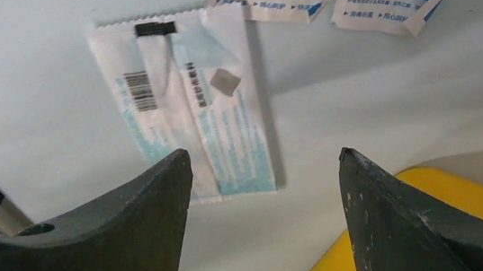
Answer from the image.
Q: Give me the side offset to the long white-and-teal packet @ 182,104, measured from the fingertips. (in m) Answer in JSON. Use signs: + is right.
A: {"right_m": -0.035}
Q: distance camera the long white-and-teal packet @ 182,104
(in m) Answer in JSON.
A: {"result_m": 0.167}
